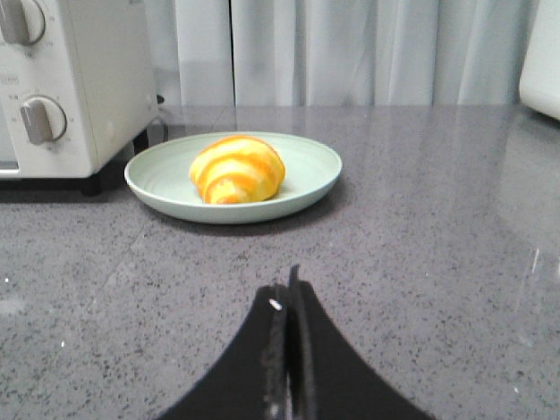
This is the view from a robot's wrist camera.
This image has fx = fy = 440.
Judging from the image, how far is the plate at (x=312, y=176) from the bread at (x=238, y=169)?
A: 10cm
B: 15cm
A
Which is the more faraway one, the bread at (x=238, y=169) or the plate at (x=312, y=176)?
A: the bread
B: the plate
B
At what distance from the camera does pixel (x=6, y=42) appear?
A: 99cm
B: 33cm
C: 57cm
B
What's the z-distance of pixel (x=343, y=202) from the camera?
A: 39cm
B: 22cm
C: 13cm
A
